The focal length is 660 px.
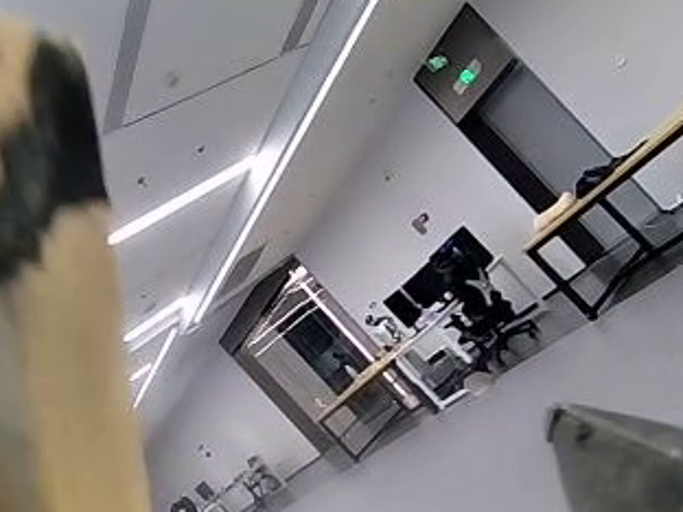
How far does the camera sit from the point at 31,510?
2.34 inches

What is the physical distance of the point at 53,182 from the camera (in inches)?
2.41

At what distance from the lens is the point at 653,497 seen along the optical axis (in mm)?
68

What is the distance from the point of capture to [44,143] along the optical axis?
6.1 cm

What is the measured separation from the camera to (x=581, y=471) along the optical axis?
0.083m

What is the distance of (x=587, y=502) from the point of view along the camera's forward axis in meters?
0.081

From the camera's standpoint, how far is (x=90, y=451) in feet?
0.210

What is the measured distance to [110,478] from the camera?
0.218ft

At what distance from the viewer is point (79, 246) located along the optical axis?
0.064m
